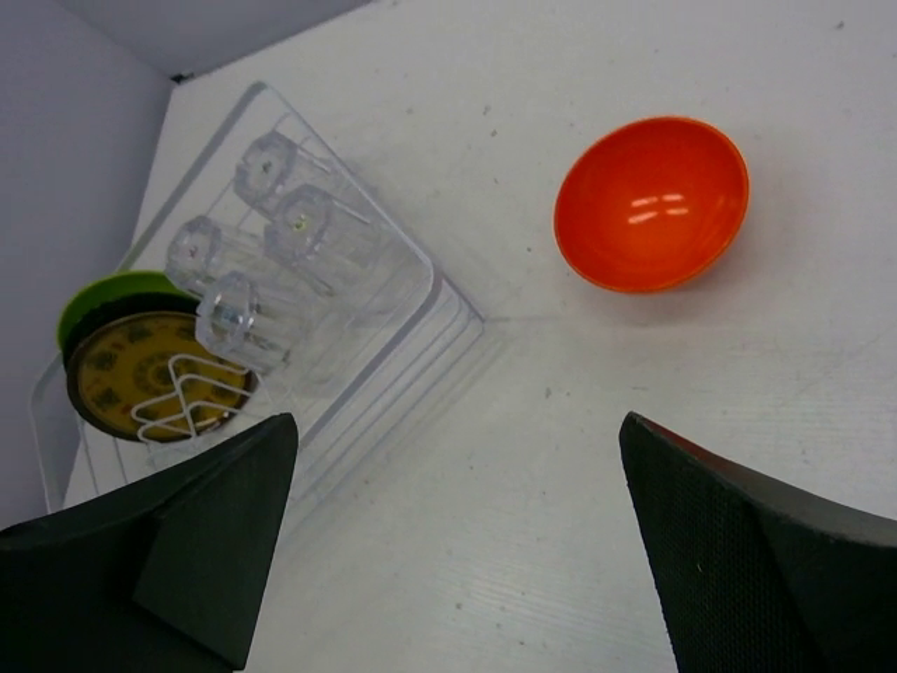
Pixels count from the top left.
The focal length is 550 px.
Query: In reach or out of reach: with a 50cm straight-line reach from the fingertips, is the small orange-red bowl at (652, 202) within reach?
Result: Yes
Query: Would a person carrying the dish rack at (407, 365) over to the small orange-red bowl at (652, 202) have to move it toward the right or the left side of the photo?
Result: right
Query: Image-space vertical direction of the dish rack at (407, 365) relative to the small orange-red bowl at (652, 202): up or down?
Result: down
